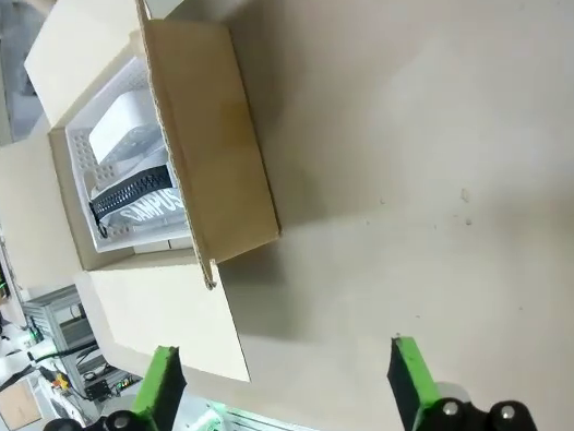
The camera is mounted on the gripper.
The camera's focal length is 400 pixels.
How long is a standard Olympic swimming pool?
50 metres
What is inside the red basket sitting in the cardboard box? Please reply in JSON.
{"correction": "The basket in the cardboard box is white, not red.", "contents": ["a white rounded object", "a clear pouch with a black zipper"]}
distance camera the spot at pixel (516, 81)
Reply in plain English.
Somewhere near 25.4 cm.
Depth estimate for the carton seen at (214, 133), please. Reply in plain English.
It's about 37.8 cm away.
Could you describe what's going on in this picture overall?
An open cardboard box with a white basket inside sits on a pale, plain surface, seen at a sideways angle. Two black and green gripper fingers reach in from the bottom edge. Some equipment, metal framing and cables are visible in the background at the lower left.
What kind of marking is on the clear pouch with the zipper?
It has white lettering printed on it.
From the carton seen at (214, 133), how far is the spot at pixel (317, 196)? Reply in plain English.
The distance is about 12.0 cm.
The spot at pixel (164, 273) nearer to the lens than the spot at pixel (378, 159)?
No
